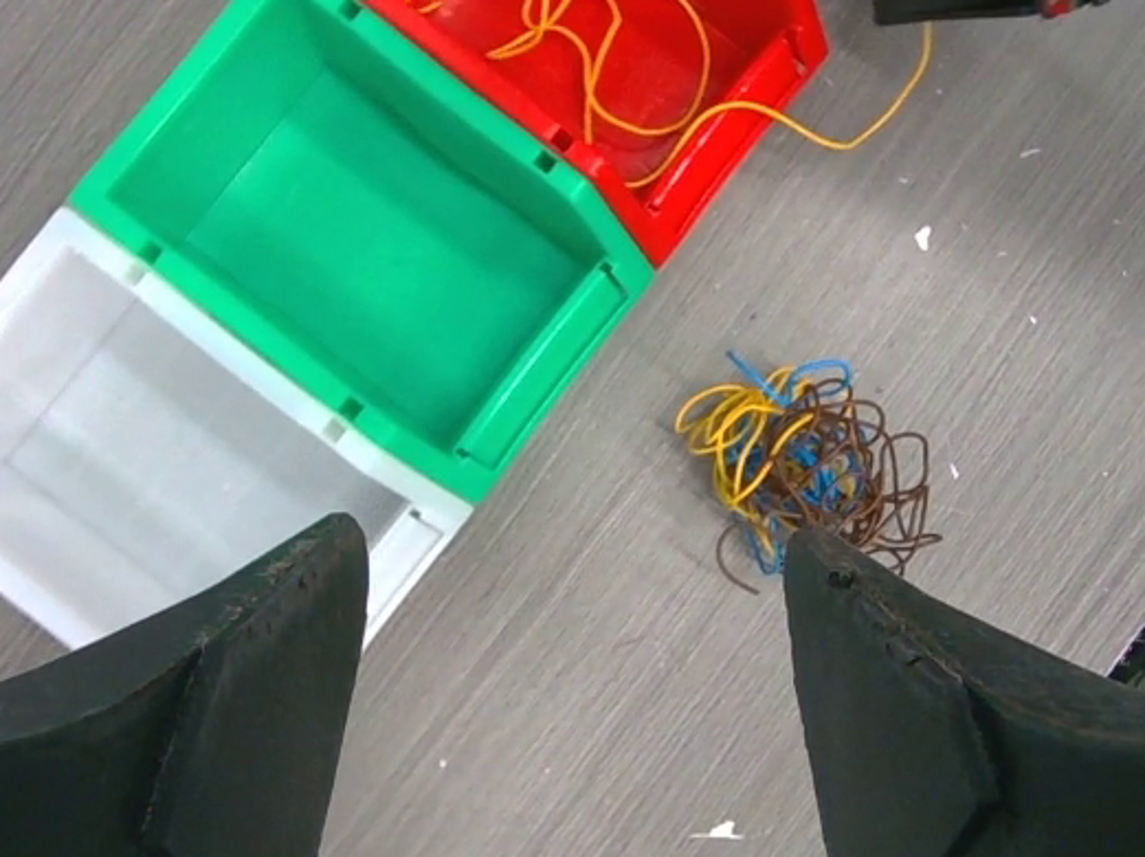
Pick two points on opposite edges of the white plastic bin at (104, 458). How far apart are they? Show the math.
Real size ~ 11.9 cm
Opposite edges: (52, 634), (256, 359)
Apparent size = sqrt((256 - 52)**2 + (634 - 359)**2) = 342 px
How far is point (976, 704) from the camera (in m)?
0.07
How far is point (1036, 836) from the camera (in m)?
0.07
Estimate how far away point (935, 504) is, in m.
0.43
